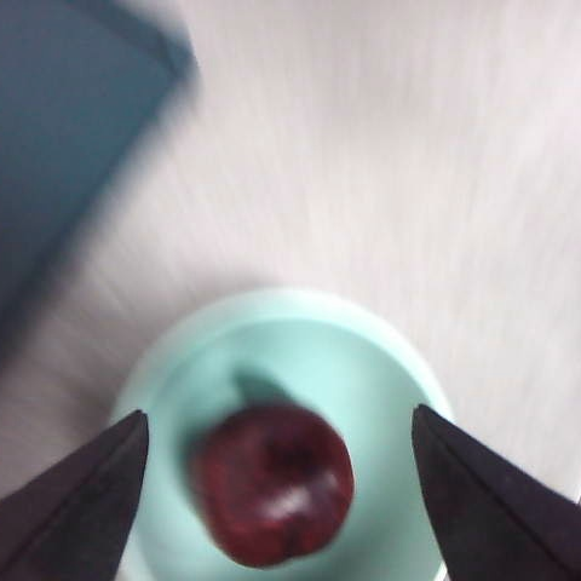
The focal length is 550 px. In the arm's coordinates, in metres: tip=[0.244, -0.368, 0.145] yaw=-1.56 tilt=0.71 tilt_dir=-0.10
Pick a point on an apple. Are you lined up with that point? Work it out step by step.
Apple: pixel (271, 478)
Going straight down, the gripper lands at: (267, 446)
Gap right in the picture ≈ 0.002 m
Gap up in the picture ≈ -0.010 m
Picture right, in the arm's axes = (cos(yaw), sin(yaw)) = (cos(-1.56), sin(-1.56)) = (0.011, -1.000)
Picture up, in the arm's axes = (-sin(yaw), cos(yaw)) = (1.000, 0.011)
Move = gap right · picture right + gap up · picture up = 0.002 · (0.011, -1.000) + (-0.010) · (1.000, 0.011) = (-0.010, -0.002) m
Goal = tip + move = (0.244, -0.368) + (-0.010, -0.002) = (0.234, -0.370) m
Distance to move = √((-0.010)² + (-0.002)²) = 0.010 m
Lined up (within 0.02 m)? 0.010 < 0.02, so yes
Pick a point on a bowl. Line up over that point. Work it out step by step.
Bowl: pixel (317, 345)
Going straight down, the gripper lands at: (267, 446)
Gap right in the picture ≈ 0.025 m
Gap up in the picture ≈ 0.047 m
Picture right, in the arm's axes = (cos(yaw), sin(yaw)) = (cos(-1.56), sin(-1.56)) = (0.011, -1.000)
Picture up, in the arm's axes = (-sin(yaw), cos(yaw)) = (1.000, 0.011)
Move = gap right · picture right + gap up · picture up = 0.025 · (0.011, -1.000) + 0.047 · (1.000, 0.011) = (0.047, -0.024) m
Goal = tip + move = (0.244, -0.368) + (0.047, -0.024) = (0.291, -0.392) m
Distance to move = √(0.047² + (-0.024)²) = 0.053 m
Already lined up (within 0.02 m)? 0.053 ≥ 0.02, so no
